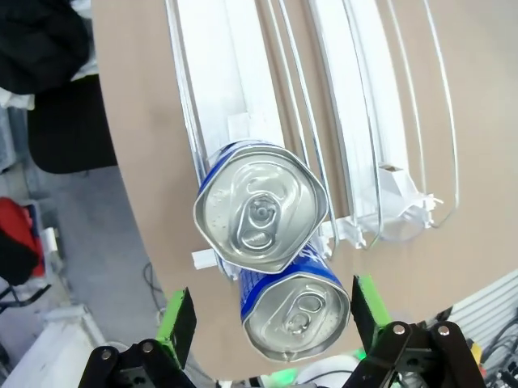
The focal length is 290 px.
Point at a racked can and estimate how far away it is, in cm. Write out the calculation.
Location: (295, 310)
Edges: (244, 326), (342, 287)
Apparent size = sqrt((342 - 244)^2 + (326 - 287)^2) = 105 px
Actual size: about 4.8 cm
Distance from the camera = focal length * actual size / apparent size = 290 * 4.8 / 105 = 13.3 cm
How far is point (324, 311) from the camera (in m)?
0.130
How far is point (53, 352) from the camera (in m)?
0.973
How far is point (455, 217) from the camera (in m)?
0.289
